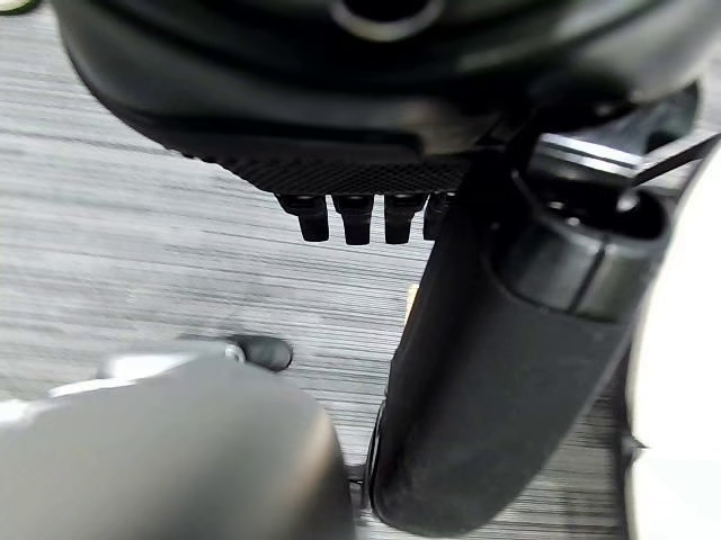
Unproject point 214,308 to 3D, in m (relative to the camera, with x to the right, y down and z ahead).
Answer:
(-0.291, 0.043, 0.602)

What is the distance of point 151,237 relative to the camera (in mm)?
605

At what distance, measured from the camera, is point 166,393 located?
0.451ft

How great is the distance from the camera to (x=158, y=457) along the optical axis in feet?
0.489

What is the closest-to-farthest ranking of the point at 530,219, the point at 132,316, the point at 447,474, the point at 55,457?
the point at 530,219
the point at 447,474
the point at 55,457
the point at 132,316

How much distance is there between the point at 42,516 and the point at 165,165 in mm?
650

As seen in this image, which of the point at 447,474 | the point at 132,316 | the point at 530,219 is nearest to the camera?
the point at 530,219

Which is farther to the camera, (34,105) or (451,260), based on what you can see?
(34,105)

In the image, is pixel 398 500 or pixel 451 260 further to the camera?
pixel 398 500

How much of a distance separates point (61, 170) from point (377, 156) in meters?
0.799

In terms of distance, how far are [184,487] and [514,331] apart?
15.5 cm

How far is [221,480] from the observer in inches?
5.95

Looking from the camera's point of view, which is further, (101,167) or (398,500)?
(101,167)

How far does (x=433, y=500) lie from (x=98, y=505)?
0.127 m

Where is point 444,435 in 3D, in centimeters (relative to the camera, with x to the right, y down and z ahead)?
(1.2, 2.8, 6.5)

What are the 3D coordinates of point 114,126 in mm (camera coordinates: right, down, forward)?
(-484, -287, 619)

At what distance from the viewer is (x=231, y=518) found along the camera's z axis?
0.139 metres

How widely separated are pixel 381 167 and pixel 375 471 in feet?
0.238

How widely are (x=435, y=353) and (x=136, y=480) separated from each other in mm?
146

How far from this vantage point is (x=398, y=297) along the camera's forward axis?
640mm

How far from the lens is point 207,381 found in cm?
15.7

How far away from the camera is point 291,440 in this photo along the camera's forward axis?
0.139m

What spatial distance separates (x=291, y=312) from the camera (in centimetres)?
61.5
